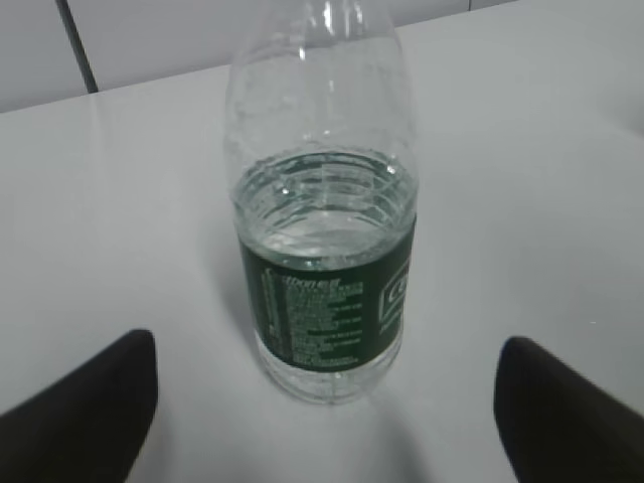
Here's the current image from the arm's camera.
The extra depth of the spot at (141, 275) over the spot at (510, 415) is 13.8 cm.
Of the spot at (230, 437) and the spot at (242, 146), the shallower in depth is the spot at (230, 437).
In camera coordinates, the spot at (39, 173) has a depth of 32.1 cm.
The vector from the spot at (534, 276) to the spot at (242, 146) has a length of 20.3 cm.
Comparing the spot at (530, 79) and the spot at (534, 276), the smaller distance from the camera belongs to the spot at (534, 276).
